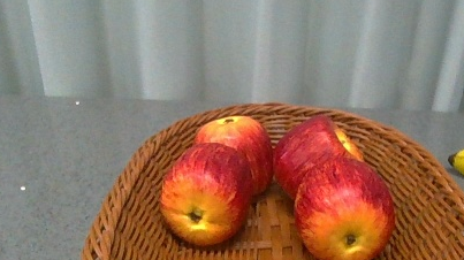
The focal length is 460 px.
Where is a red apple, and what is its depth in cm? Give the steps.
Location: (240, 132)
Edges: (214, 121), (272, 171)
Span in pixels = sqrt((272 - 214)^2 + (171 - 121)^2) = 77 px
Real span ≈ 6.2 cm
Distance = focal length * real span / span in pixels = 460 * 6.2 / 77 = 37.0 cm
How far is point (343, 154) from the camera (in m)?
0.331
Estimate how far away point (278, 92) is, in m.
0.655
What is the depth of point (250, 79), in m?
0.645
